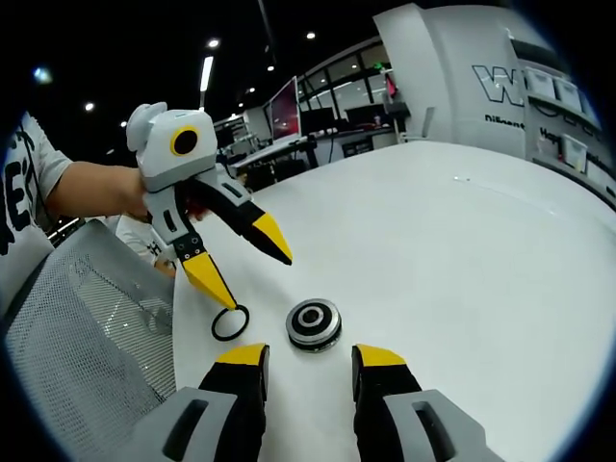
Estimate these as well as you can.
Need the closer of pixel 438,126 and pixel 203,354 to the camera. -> Looks like pixel 203,354.
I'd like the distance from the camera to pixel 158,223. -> About 12.9 centimeters.
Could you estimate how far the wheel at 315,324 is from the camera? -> The wheel at 315,324 sits about 13.8 centimeters away.
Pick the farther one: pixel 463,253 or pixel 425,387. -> That's pixel 463,253.
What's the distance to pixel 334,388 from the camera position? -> Its depth is about 11.3 centimeters.
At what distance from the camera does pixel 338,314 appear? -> I'd estimate 14.5 centimeters.
